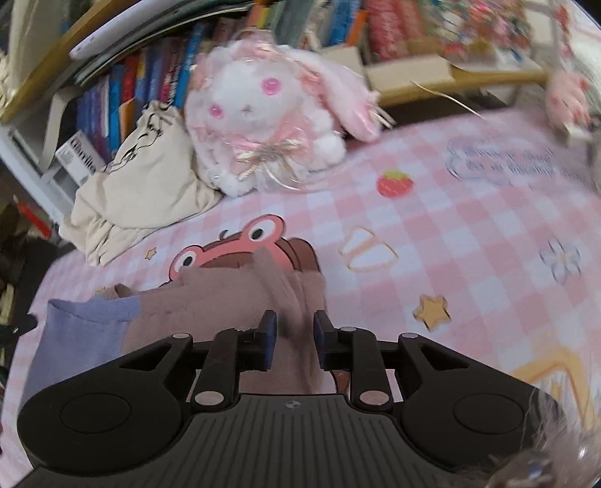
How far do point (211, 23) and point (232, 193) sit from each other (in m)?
0.26

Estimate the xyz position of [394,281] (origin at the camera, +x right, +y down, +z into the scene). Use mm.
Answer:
(74, 22, 194)

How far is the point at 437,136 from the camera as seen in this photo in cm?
28.1

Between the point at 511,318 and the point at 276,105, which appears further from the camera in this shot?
the point at 276,105

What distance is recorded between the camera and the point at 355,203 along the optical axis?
10.12 inches

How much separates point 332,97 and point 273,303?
20.8 cm

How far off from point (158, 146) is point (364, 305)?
34.1 cm

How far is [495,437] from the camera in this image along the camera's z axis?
0.116 ft

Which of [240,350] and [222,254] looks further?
[222,254]

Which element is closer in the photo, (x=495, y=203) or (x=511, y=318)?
(x=511, y=318)

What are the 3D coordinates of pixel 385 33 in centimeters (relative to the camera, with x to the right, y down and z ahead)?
(12.7, -29.6, 28.1)

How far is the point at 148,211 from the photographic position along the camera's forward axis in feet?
1.16

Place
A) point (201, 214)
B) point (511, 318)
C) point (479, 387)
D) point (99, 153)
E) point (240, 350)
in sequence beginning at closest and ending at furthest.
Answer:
1. point (479, 387)
2. point (240, 350)
3. point (511, 318)
4. point (201, 214)
5. point (99, 153)

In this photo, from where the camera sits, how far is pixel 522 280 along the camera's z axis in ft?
0.49

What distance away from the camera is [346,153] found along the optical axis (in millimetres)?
312

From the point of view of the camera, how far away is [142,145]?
35.9cm

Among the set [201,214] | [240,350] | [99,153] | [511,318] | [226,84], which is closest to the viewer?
[240,350]

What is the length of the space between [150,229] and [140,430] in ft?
1.19

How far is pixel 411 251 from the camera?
203 mm

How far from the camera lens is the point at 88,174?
0.37m

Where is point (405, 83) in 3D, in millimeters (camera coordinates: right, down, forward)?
(148, -220, 298)

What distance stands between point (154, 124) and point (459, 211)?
40.1cm

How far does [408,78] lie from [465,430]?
384mm
